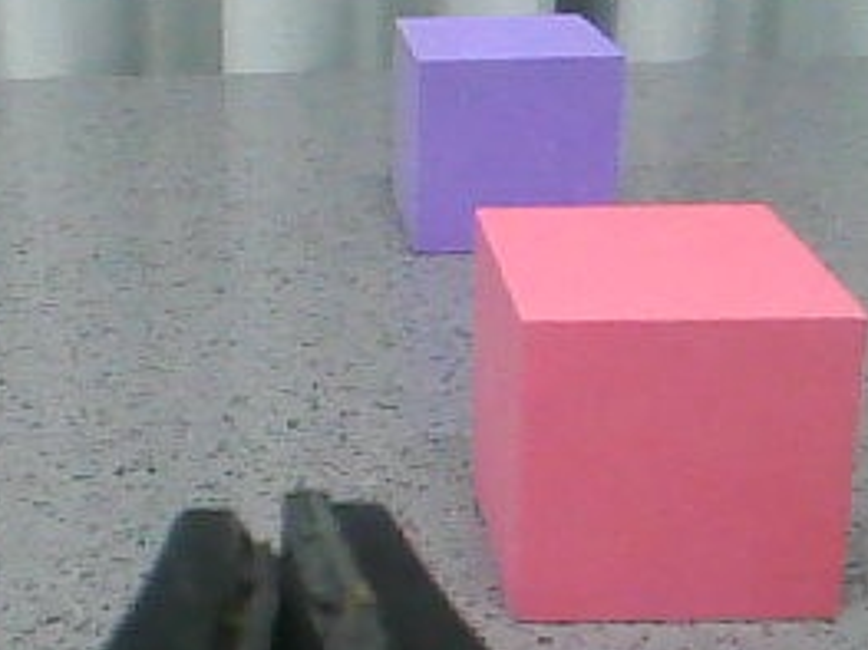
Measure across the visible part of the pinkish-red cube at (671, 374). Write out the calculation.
Real span ≈ 8.1 cm
Opposite edges: (671, 206), (671, 618)
Span in the image = 618 − 206 = 412 px
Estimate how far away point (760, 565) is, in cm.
29.3
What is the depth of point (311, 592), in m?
0.105
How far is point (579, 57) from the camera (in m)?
0.464
